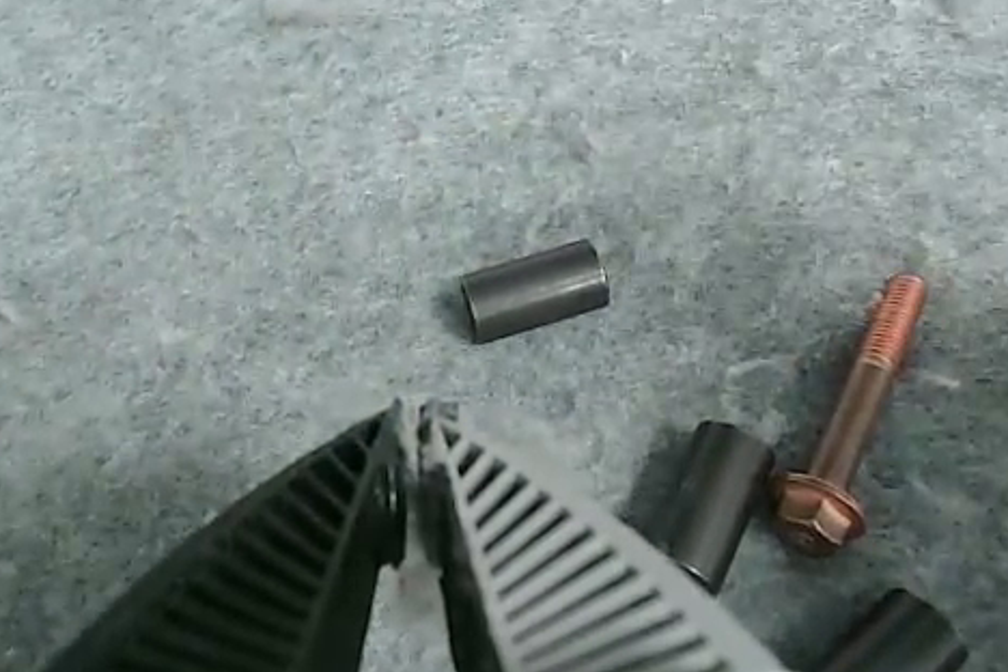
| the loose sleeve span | 33 mm |
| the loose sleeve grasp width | 17 mm |
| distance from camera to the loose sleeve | 227 mm |
